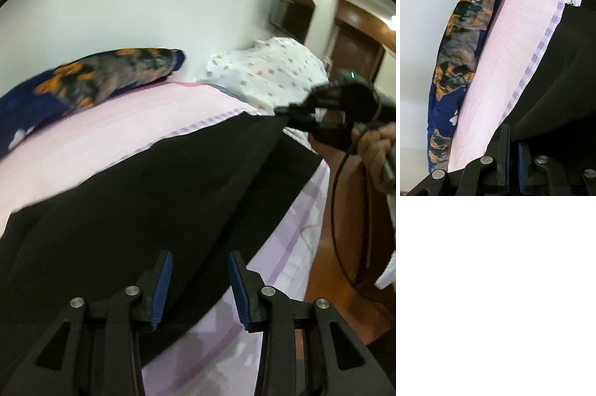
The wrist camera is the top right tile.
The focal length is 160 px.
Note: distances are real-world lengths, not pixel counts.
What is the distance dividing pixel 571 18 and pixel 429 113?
0.581 meters

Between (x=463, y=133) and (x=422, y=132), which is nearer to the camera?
(x=463, y=133)

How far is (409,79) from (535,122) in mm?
620

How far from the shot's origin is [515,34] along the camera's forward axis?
1.047 feet

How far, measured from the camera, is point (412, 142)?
2.512ft

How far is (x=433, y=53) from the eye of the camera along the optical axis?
55.4 cm

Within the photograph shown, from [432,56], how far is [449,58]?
151 mm

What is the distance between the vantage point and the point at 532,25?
27.0cm

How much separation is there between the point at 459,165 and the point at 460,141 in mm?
93

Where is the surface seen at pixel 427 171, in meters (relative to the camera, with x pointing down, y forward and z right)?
(0.538, 0.959, -0.520)

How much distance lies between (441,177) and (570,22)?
215 millimetres

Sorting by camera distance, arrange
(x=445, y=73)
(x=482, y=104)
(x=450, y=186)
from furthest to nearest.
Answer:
(x=445, y=73), (x=482, y=104), (x=450, y=186)

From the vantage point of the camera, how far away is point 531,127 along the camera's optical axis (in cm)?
11.5

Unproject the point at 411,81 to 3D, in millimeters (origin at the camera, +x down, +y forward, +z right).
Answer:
(-63, 587, -370)

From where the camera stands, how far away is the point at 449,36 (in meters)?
0.432

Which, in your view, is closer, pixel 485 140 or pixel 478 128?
pixel 485 140

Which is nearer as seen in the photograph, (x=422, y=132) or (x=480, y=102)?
(x=480, y=102)

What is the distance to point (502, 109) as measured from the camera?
32.2 cm

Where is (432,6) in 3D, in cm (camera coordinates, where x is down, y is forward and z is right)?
(-32.0, 45.1, -24.2)

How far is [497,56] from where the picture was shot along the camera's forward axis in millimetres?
384

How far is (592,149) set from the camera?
0.127m

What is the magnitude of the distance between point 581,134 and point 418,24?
0.589 meters

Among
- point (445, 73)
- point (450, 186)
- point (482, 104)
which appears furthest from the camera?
point (445, 73)
